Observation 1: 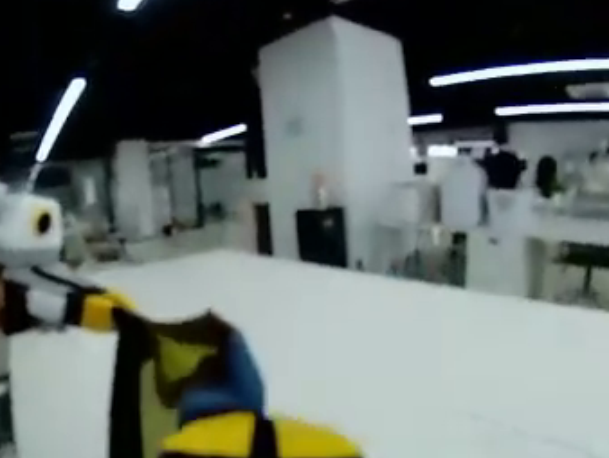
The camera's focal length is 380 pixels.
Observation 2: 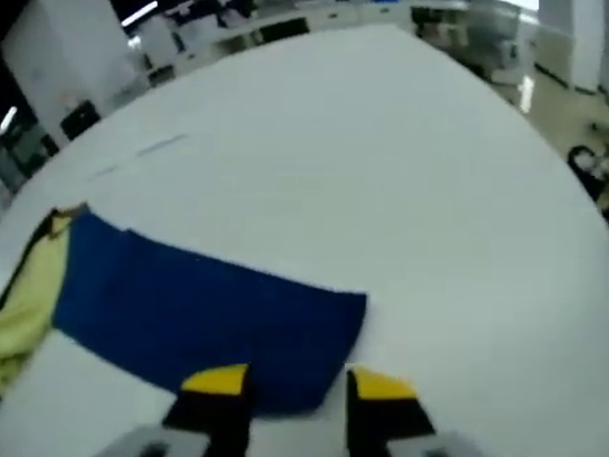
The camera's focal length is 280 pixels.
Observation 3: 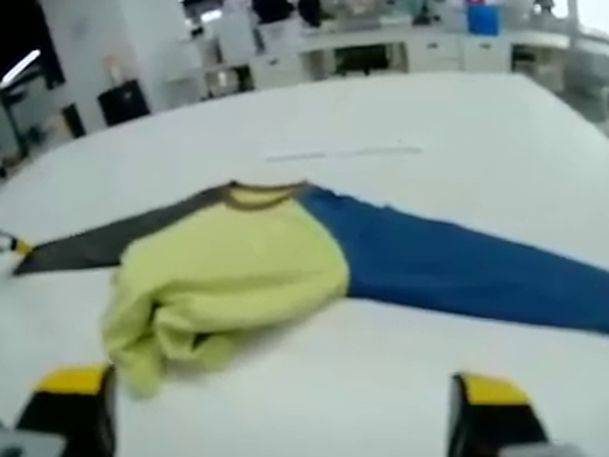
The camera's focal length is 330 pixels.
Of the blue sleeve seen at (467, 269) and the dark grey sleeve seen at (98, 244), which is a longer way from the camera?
dark grey sleeve
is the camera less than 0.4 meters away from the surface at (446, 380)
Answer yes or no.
Yes
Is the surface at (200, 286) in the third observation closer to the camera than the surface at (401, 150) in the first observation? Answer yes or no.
Yes
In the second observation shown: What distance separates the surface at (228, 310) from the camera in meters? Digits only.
0.16
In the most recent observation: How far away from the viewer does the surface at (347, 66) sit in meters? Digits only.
3.06
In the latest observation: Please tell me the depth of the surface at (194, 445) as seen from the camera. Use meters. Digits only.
0.21
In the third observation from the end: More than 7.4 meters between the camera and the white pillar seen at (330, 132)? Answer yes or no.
No
